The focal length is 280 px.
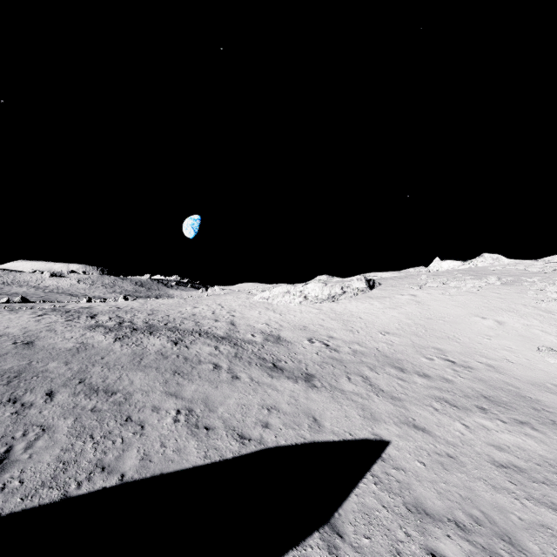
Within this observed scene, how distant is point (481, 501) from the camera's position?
748 cm

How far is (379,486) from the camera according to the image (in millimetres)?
7770

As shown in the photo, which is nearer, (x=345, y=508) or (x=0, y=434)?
(x=345, y=508)

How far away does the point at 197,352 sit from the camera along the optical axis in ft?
56.2

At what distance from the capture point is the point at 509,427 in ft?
36.1

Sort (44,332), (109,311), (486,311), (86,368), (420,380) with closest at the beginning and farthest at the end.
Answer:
(86,368) → (420,380) → (44,332) → (486,311) → (109,311)

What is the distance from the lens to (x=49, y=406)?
32.1ft

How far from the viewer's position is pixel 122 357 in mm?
15008

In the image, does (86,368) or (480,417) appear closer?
(480,417)

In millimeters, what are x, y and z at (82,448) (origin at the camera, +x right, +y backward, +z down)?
(-5637, -8000, 4887)

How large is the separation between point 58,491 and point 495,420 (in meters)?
15.0

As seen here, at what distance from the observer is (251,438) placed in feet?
30.8

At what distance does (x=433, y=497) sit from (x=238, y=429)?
19.9ft

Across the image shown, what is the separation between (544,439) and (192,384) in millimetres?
14002

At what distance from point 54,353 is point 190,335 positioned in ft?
26.5

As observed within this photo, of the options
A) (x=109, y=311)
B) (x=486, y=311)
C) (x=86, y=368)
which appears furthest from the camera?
(x=109, y=311)

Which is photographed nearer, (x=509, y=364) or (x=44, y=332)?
(x=509, y=364)

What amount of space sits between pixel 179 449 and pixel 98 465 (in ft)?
6.83

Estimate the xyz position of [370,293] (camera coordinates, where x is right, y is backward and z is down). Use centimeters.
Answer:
(1094, -3319, 181)

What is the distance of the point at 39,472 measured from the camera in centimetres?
704

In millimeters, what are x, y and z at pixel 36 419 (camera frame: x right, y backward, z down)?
(-7840, -9008, 4546)

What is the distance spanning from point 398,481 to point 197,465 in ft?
18.9

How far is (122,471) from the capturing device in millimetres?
7391
